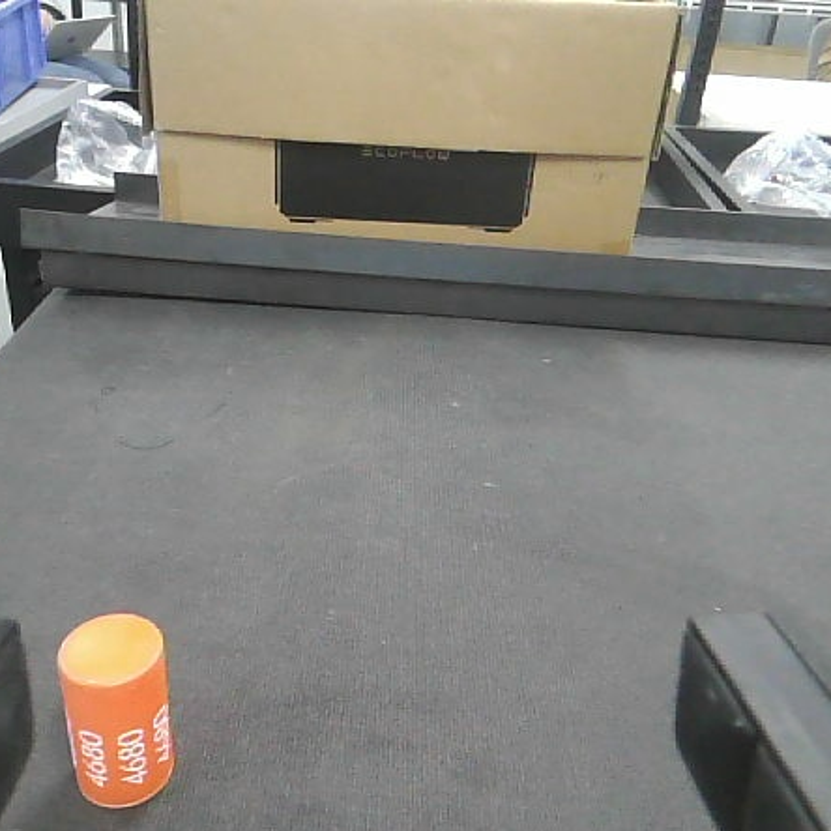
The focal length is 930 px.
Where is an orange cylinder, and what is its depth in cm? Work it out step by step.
Position in the image: (115, 656)
Edge pixels: (107, 614), (126, 806)
Apparent size = sqrt((126 - 107)^2 + (806 - 614)^2) = 193 px
Physical size ≈ 8.7 cm
Depth = focal length * physical size / apparent size = 930 * 8.7 / 193 = 41.9 cm
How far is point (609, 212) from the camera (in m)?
0.870
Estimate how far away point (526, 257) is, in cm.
85.5
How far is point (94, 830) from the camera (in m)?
0.413
